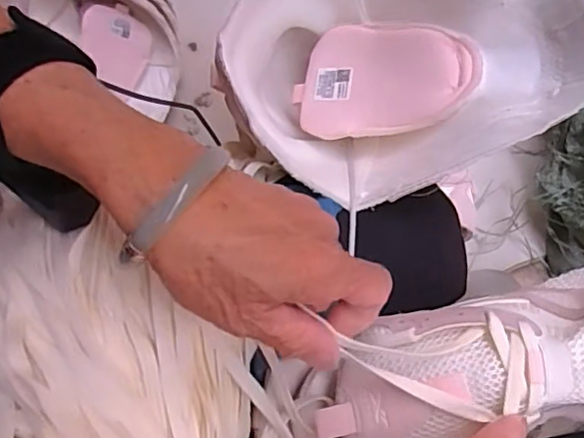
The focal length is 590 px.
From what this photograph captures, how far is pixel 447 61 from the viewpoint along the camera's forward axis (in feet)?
1.157

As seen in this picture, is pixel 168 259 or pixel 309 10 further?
pixel 309 10

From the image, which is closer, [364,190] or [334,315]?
[334,315]

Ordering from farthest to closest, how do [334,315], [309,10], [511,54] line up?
[309,10]
[511,54]
[334,315]

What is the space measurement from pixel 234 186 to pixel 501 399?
0.173 metres

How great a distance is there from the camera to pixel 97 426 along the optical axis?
305 mm

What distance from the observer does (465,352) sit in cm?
30.5

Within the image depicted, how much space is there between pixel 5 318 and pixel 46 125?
4.78 inches

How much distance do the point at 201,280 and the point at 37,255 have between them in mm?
123

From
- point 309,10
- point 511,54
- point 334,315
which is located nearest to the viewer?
point 334,315

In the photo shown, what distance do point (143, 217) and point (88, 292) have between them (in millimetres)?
94

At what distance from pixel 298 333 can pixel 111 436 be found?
0.102 metres

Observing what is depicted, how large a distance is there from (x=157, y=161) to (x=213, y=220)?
0.034 metres

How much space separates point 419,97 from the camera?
358 mm

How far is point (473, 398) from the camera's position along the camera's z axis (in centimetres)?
30.1

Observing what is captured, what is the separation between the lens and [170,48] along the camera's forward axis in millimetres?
818

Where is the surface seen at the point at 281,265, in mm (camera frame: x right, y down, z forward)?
(-3, 19, 257)

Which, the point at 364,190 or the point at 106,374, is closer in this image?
the point at 106,374

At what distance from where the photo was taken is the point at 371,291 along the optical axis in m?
0.281

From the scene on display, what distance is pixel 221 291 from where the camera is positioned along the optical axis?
25.6cm

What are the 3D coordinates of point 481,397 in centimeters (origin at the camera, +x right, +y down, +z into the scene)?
(9.8, 9.2, 30.0)

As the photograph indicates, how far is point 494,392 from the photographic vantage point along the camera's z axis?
0.980ft

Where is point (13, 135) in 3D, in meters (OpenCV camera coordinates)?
(-0.112, -0.036, 0.262)
